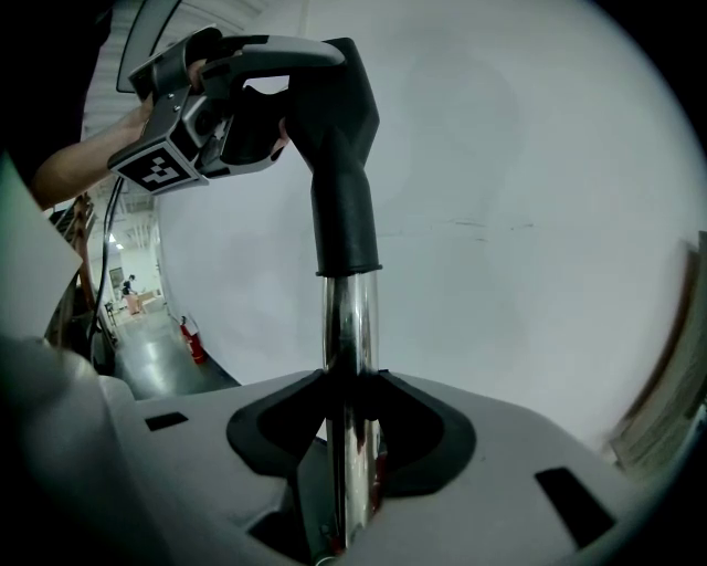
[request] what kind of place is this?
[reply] It looks like an indoor workshop or similar workspace with a pale wall and a shiny floor.
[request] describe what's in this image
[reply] A fisheye view past a grey and black gripper shows a shiny metal tube with a black angled head, with a hand-held device gripping near its top in front of a pale wall.
[request] Judging from the image, how far is the point at column 304, row 254 from the point at pixel column 351, row 364? Measure in mm. Answer in a sentence.
[reply] Measured point to point, the point at column 304, row 254 and the point at pixel column 351, row 364 are 329 mm apart.
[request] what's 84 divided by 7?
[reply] 84 divided by 7 is 12.
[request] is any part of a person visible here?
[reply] Yes, an arm at upper left.
[request] From the camera's point of view, is the point at column 418, row 289 more than 700 mm away?
[reply] no
